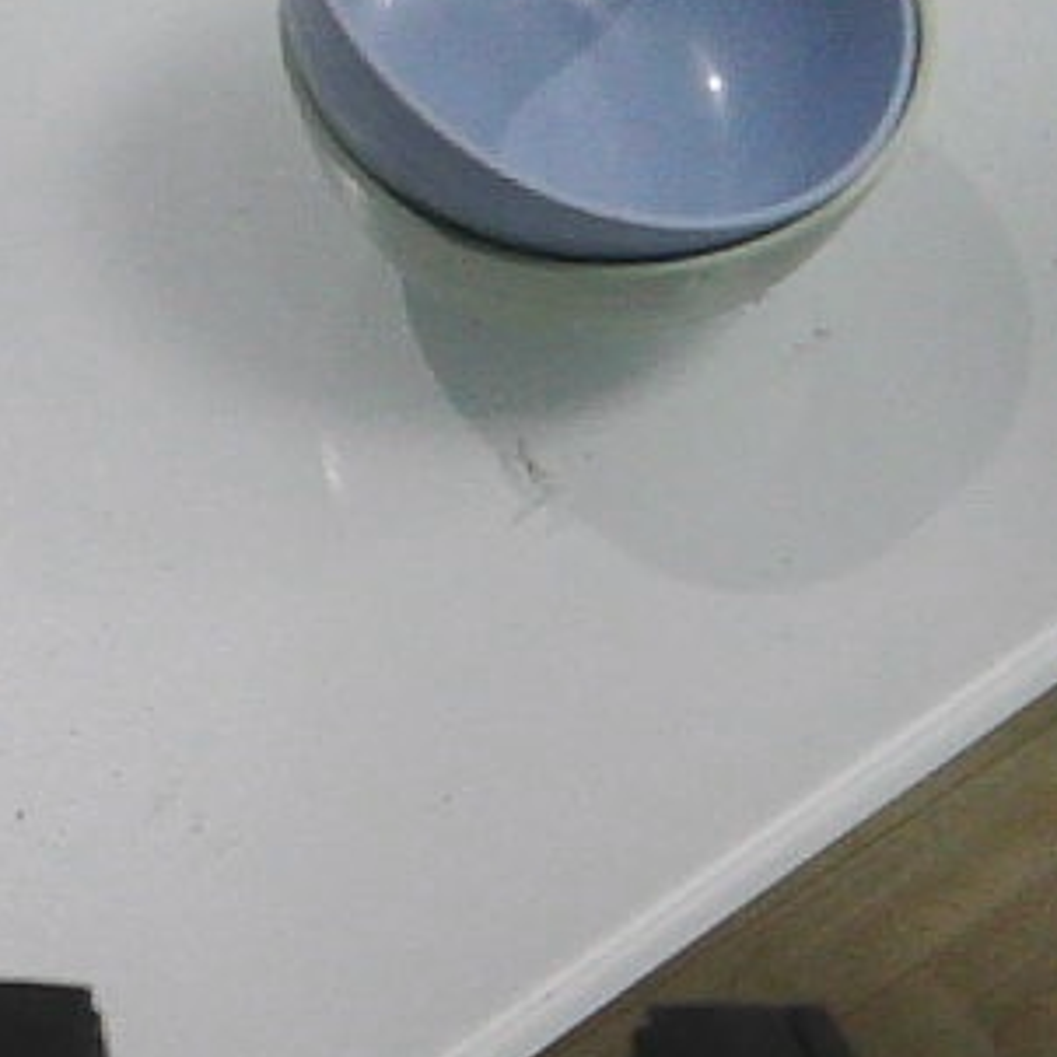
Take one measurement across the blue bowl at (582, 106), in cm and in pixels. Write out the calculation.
Physical size ≈ 11.8 cm
Edges: (316, 105), (904, 105)
Size in pixels = 904 − 316 = 588 px
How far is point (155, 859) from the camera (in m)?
0.341
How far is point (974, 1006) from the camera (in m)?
1.097
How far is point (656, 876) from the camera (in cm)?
34.0
